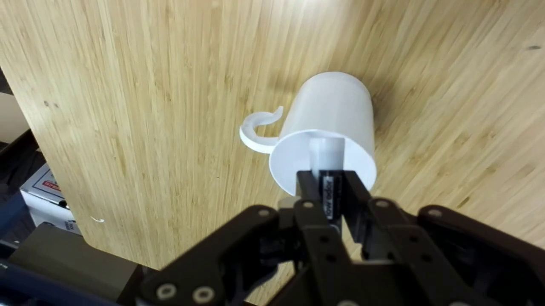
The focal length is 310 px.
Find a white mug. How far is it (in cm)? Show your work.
Location: (330, 113)
Edge pixels: (241, 139), (373, 128)
Size in the image = sqrt((373 - 241)^2 + (139 - 128)^2) = 132 px
True size ≈ 9.5 cm
Depth = focal length * true size / size in the image = 310 * 9.5 / 132 = 22.3 cm
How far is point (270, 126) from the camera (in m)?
0.307
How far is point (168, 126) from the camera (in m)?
0.343
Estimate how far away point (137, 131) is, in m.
0.363
